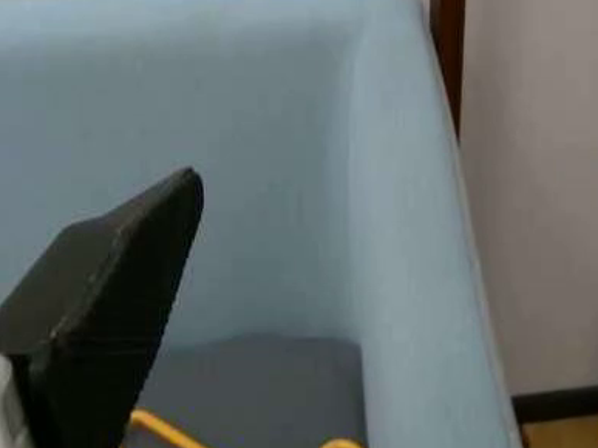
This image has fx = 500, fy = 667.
For pixel (513, 193) and pixel (345, 366), which is farther from the camera? Pixel (513, 193) is more distant.
Could you figure out which of pixel (519, 334) and pixel (272, 280) is farther away? Looks like pixel (519, 334).
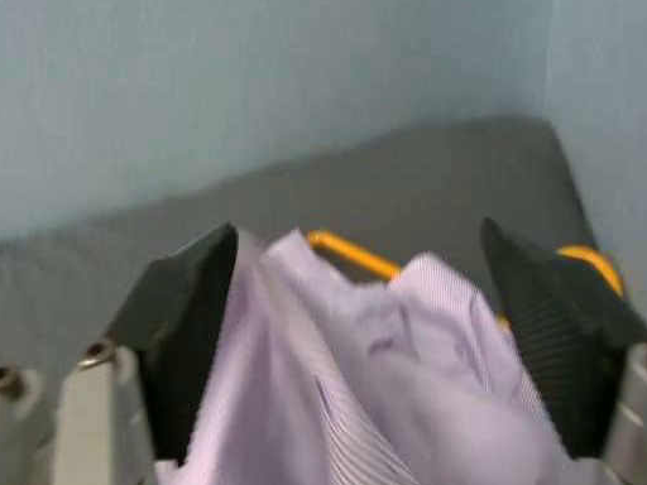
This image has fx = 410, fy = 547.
For the thin orange bar located at (349, 253) and pixel (598, 57), which is farther from the camera? The thin orange bar located at (349, 253) is more distant.
Could you figure out which of pixel (157, 200) and pixel (545, 134) is farther away? Looks like pixel (157, 200).
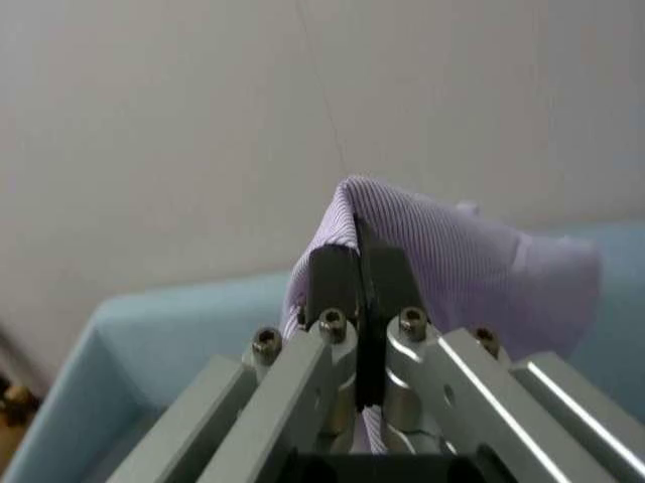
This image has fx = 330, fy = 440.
For pixel (616, 344) and pixel (137, 303), which is farther from the camera? Pixel (137, 303) is more distant.
Could you figure out which of pixel (78, 219) and pixel (339, 142) is farther away? Looks like pixel (78, 219).
